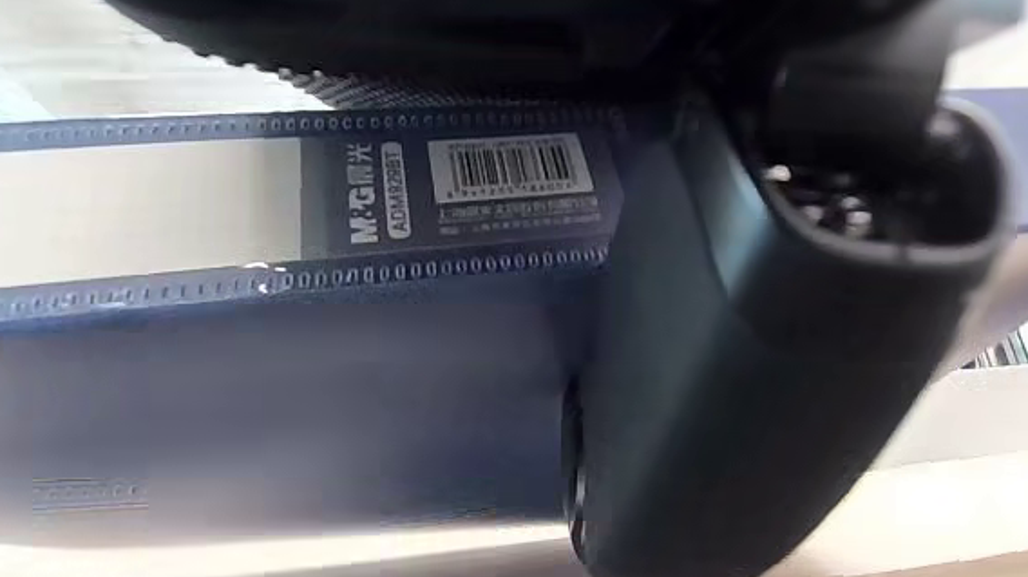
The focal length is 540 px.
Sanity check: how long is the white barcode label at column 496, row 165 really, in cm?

2.4 cm

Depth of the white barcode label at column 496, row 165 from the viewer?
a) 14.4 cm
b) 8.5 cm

b

